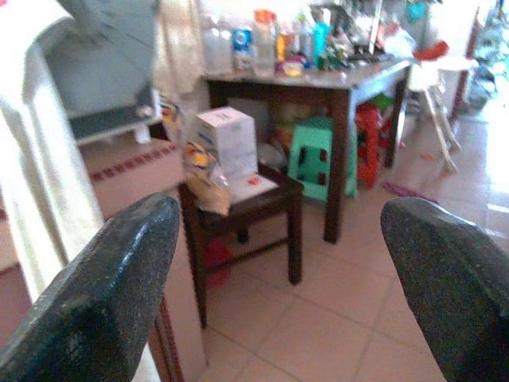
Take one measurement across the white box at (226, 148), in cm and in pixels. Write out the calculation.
Actual span ≈ 24.0 cm
Opposite edges: (224, 107), (229, 179)
Apparent span = √((229 - 224)² + (179 - 107)²) = 72 px
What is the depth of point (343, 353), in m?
0.888
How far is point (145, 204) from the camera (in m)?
0.084
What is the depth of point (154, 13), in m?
0.475
